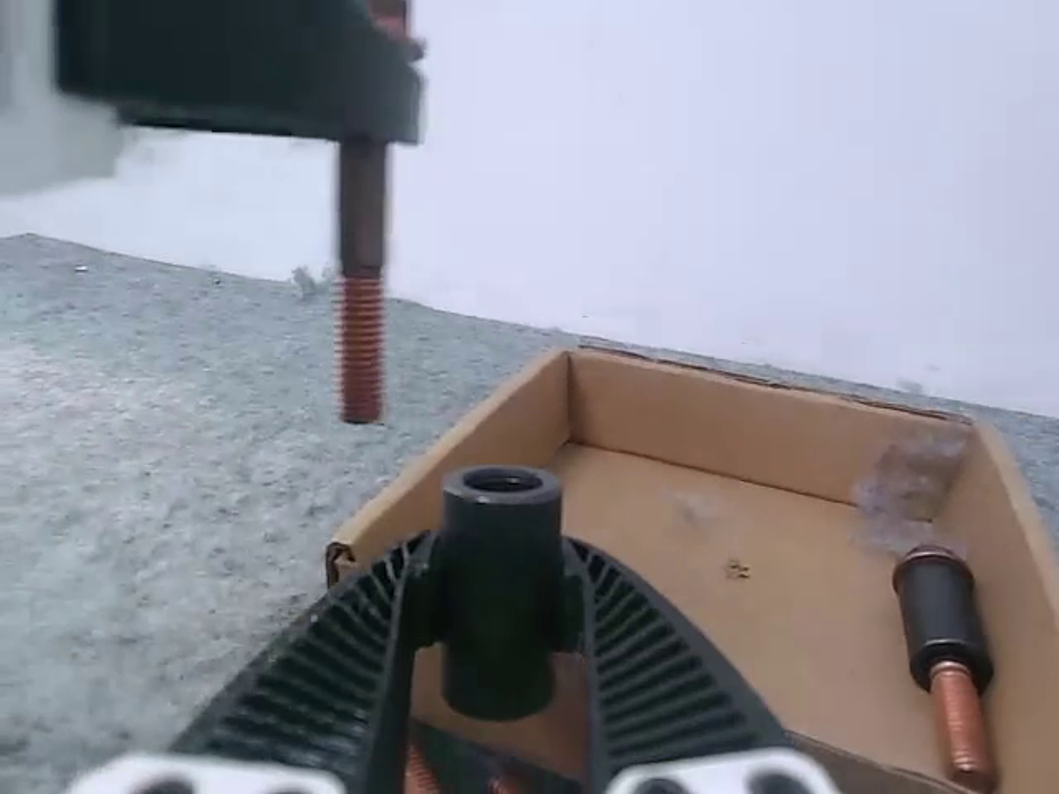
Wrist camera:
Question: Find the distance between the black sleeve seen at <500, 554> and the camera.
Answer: Maybe 4.3 inches.

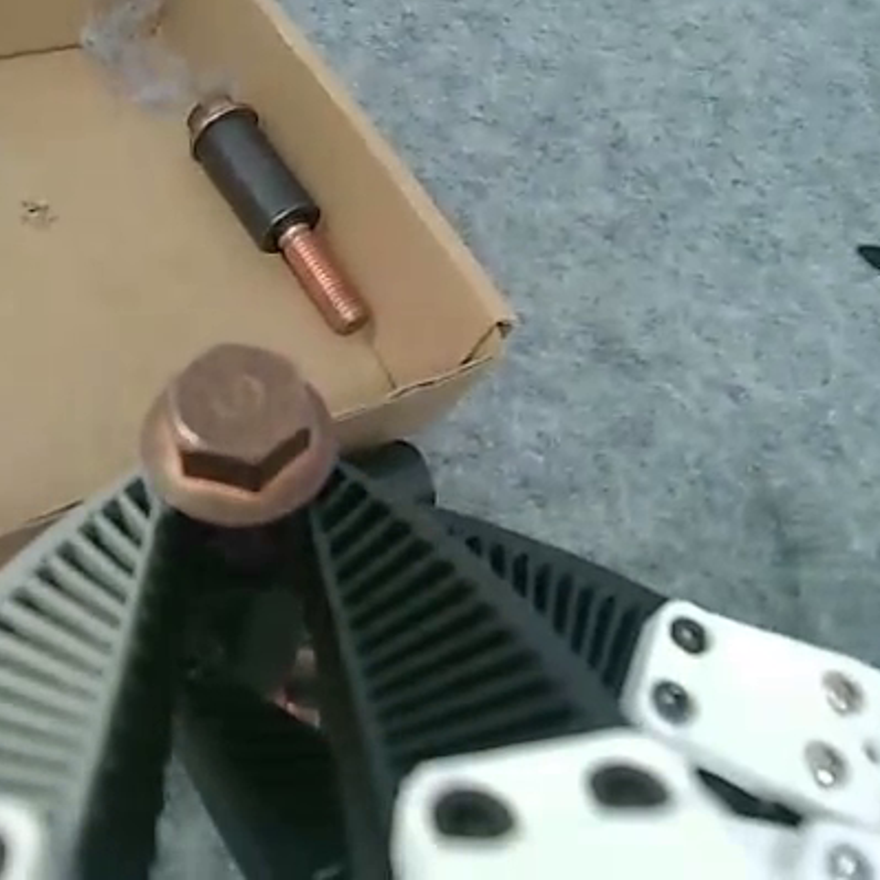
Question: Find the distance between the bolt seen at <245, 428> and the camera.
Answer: Maybe 4.3 inches.

